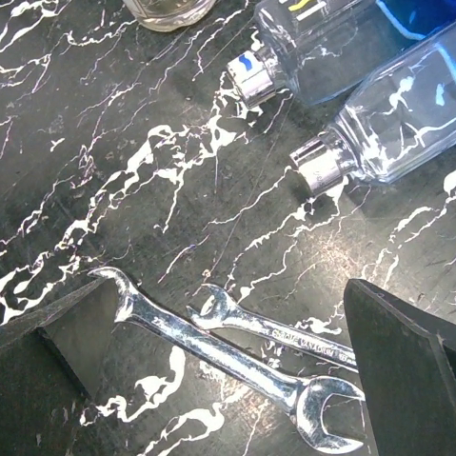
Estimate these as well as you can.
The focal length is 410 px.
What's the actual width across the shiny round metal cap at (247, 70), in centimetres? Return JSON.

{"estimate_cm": 2.3}

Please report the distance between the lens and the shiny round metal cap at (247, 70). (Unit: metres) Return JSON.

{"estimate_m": 0.266}

